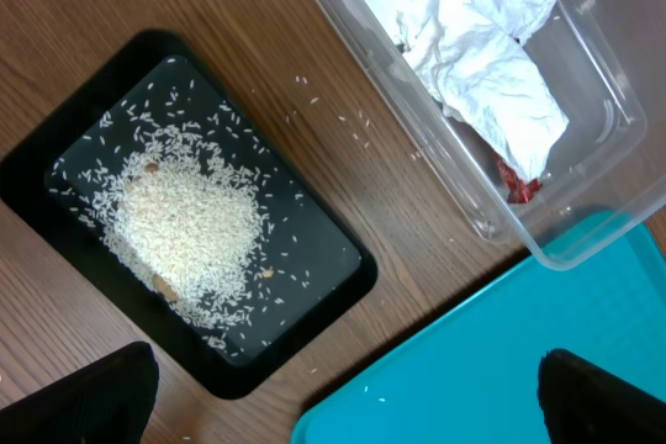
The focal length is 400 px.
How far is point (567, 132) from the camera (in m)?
0.369
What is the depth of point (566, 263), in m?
0.284
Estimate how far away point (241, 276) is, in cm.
36.8
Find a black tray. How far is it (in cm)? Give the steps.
Pixel: (156, 61)
Endpoints: (71, 98), (301, 346)
Size in the image = sqrt((301 - 71)**2 + (346 - 98)**2) = 338 px
Real size ~ 28.4 cm
Depth = focal length * real size / size in the image = 400 * 28.4 / 338 = 33.6 cm
